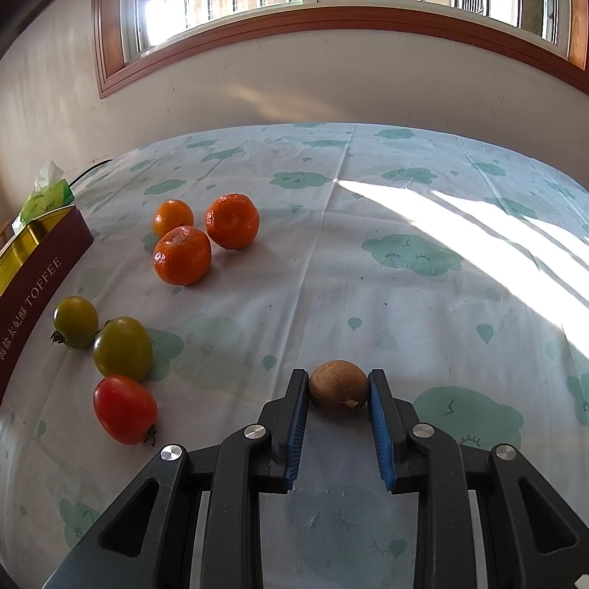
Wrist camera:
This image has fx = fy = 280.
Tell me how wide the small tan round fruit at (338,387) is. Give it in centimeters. 2.4 cm
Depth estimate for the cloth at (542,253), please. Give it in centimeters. 19.6 cm
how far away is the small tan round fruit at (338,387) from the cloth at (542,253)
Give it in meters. 0.219 m
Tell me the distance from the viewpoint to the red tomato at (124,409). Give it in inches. 3.5 in
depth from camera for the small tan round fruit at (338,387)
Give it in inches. 4.2 in
